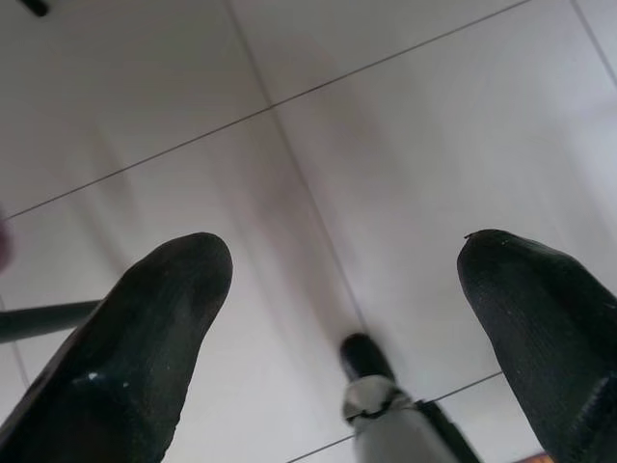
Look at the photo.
<question>distance camera pixel (242, 118)
a. 0.68 meters
b. 3.34 meters
c. 1.97 meters
d. 1.16 meters</question>
<answer>a</answer>
<question>Would you say pixel (252, 65) is behind pixel (463, 396), depth-wise, from the camera's view?
a. Yes
b. No</question>
<answer>a</answer>
<question>Work out how far pixel (133, 181) is from the camera's viewpoint.
a. 0.25 meters
b. 0.42 meters
c. 0.70 meters</question>
<answer>c</answer>
<question>Quick one: depth of pixel (381, 279)?
a. 0.94 meters
b. 0.63 meters</question>
<answer>b</answer>
<question>Find the depth of pixel (544, 45).
a. 0.74 meters
b. 1.07 meters</question>
<answer>a</answer>
<question>Give me the depth of pixel (302, 241).
a. 0.64 meters
b. 0.18 meters
c. 1.20 meters
d. 0.34 meters</question>
<answer>a</answer>
